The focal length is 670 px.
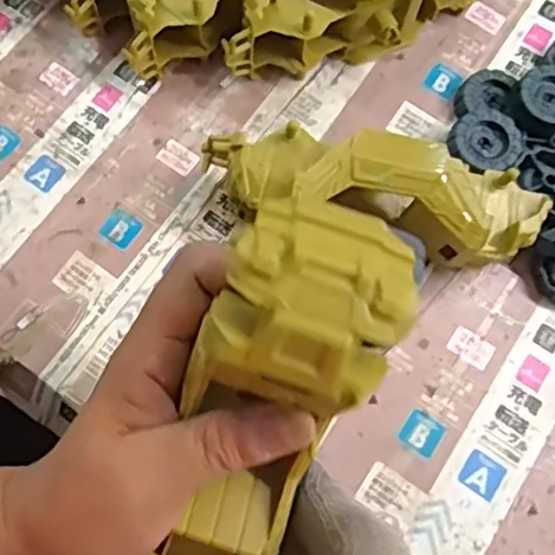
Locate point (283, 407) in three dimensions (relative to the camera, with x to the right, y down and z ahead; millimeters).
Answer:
(1, 43, 223)

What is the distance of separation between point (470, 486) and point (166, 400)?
7.84 inches

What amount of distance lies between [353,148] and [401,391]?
13.3 cm

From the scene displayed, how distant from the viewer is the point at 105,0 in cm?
40.0

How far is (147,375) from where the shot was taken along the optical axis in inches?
9.33

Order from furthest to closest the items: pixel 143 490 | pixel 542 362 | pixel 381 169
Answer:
pixel 542 362, pixel 381 169, pixel 143 490

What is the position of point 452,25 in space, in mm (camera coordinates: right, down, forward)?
(110, -160, 440)

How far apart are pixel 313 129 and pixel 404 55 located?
3.06 inches

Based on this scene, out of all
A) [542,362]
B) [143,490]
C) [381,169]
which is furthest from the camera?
[542,362]

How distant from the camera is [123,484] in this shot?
22.5 cm

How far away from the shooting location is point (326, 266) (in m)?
0.192

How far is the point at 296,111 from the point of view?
412 millimetres

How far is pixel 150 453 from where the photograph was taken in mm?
226

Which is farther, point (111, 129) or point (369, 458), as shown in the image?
point (111, 129)

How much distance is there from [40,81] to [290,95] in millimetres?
158

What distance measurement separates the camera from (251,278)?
0.623 ft

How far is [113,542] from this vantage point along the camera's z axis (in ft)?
0.761

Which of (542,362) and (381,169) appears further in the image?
(542,362)

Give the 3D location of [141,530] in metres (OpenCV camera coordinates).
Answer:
(-0.048, 0.088, 0.232)

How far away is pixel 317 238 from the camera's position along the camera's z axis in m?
0.195

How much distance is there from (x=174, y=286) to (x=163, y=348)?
2.2cm

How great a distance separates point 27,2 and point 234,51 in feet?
0.515
